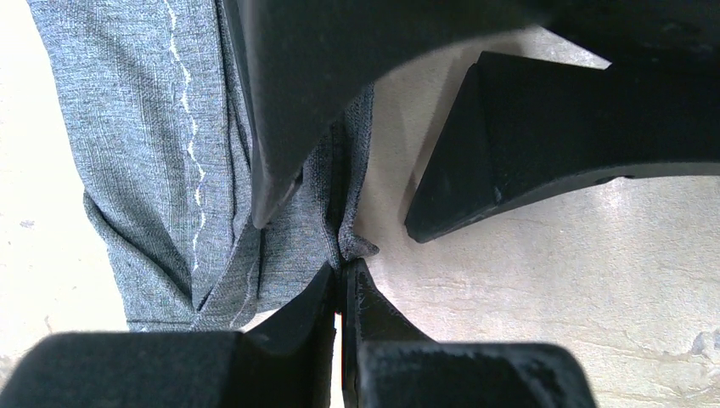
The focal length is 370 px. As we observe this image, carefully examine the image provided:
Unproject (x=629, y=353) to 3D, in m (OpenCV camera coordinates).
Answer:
(0.118, 0.065, 0.161)

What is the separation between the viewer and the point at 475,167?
0.398 ft

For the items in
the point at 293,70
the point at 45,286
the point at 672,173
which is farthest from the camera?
the point at 45,286

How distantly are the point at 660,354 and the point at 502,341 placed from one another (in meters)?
0.066

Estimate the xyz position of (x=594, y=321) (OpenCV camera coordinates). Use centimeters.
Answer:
(10.2, 5.1, 16.1)

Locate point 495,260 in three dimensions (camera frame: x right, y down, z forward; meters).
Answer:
(0.059, 0.024, 0.164)

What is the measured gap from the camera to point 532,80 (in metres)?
0.109

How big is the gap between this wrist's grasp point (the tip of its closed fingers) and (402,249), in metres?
0.035

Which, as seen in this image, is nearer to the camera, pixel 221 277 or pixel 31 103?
pixel 221 277

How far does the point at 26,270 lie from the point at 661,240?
1.124 ft

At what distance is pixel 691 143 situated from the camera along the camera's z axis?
2.87 inches

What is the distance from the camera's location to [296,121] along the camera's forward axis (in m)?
0.063

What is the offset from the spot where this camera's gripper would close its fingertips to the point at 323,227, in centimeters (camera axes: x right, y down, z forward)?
(-0.9, -1.7, 0.1)

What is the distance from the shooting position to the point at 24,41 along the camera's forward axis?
187 millimetres

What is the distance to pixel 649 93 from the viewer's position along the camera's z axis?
81 millimetres

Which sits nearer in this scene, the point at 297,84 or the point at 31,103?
the point at 297,84

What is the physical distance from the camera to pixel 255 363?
0.042 metres

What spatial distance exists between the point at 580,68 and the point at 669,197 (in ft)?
0.281

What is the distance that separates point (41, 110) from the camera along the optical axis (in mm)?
195

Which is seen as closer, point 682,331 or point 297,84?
point 297,84

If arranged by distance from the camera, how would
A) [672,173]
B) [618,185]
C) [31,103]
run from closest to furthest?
1. [672,173]
2. [618,185]
3. [31,103]

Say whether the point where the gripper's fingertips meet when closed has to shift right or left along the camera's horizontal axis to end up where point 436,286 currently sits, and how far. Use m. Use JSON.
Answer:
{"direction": "right", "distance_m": 0.041}

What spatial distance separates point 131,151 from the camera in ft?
0.555

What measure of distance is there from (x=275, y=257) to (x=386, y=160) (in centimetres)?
7.1

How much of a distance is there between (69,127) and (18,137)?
0.067 meters

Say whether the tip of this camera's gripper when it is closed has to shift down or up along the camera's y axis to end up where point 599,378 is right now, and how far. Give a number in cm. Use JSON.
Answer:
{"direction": "down", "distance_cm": 5.4}

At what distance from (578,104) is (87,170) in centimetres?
20.1
